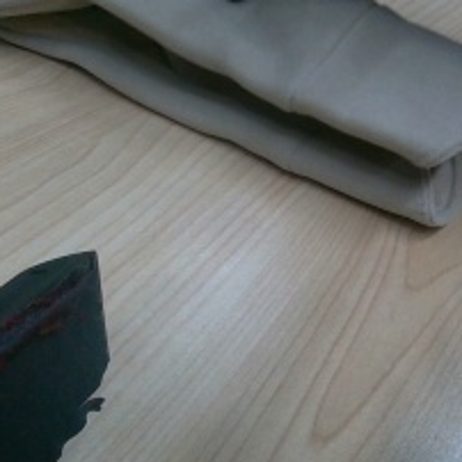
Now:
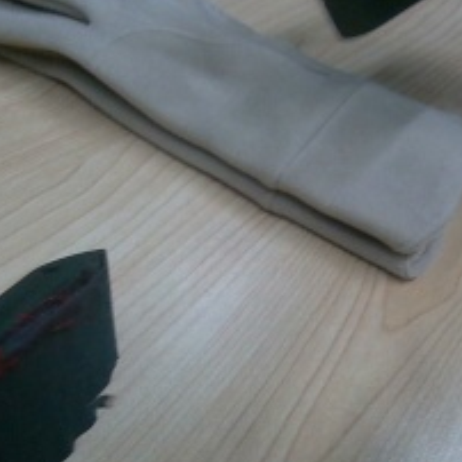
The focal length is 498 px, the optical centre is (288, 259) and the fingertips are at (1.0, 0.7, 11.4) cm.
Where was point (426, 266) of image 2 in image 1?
[447, 224]
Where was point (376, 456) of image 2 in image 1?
[405, 411]
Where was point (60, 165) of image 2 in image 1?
[76, 146]
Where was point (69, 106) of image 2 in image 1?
[82, 88]
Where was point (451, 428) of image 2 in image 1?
out of view
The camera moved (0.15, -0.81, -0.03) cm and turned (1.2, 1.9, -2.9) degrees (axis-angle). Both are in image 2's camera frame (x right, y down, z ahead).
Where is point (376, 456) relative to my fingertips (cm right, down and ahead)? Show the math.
Same point in image 1: (405, 411)
Lens distortion: small
Corrected for the turn = (405, 411) rotated by (-1.2, -1.9, 2.9) degrees = (380, 427)
Disparity in y = 427 − 456 = -29 px
Pixels from centre = 427 − 259 = 168 px
Depth = (focal length × move down − pixels from centre × move ahead) / disparity = (498 × (-0.81) − 168 × (-0.03)) / (-29) = (-403.38 − (-5.04)) / (-29) = -398.34 / (-29) = 13.7 cm
Right of the camera = (x − centre x) × depth / focal length = (376 − 288) × 13.7 / 498 = 2.4 cm
Down from the camera = (y − centre y) × depth / focal length = (456 − 259) × 13.7 / 498 = 5.4 cm
From the fingertips = (right, down, depth) − fingertips = (2.4, 5.4, 13.7) − (1.0, 0.7, 11.4) = (1.4, 4.7, 2.3) cm
Would closing now pinch that exact spot? no
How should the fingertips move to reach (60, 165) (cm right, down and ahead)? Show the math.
Same point in image 1: (76, 146)
Lens distortion: small
Corrected for the turn = (76, 146) rotated by (-1.2, -1.9, 2.9) degrees = (63, 144)
Disparity in y = 144 − 165 = -21 px
Pixels from centre = 144 − 259 = -115 px
Depth = (focal length × move down − pixels from centre × move ahead) / disparity = (498 × (-0.81) − (-115) × (-0.03)) / (-21) = (-403.38 − 3.45) / (-21) = -406.83 / (-21) = 19.4 cm
Right of the camera = (x − centre x) × depth / focal length = (60 − 288) × 19.4 / 498 = -8.9 cm
Down from the camera = (y − centre y) × depth / focal length = (165 − 259) × 19.4 / 498 = -3.7 cm
From the fingertips = (right, down, depth) − fingertips = (-8.9, -3.7, 19.4) − (1.0, 0.7, 11.4) = (-9.9, -4.4, 8.0) cm
Would closing now pinch that exact spot? no
